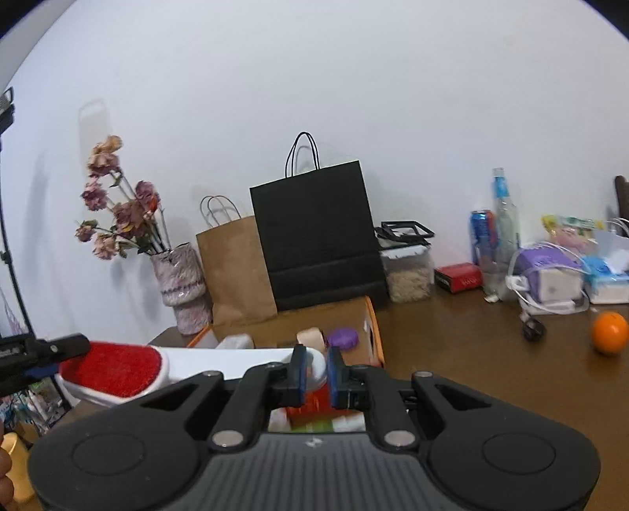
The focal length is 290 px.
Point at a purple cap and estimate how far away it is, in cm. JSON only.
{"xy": [341, 337], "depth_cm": 50.6}
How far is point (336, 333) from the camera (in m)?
0.524
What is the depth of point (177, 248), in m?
0.698
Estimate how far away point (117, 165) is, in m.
0.481
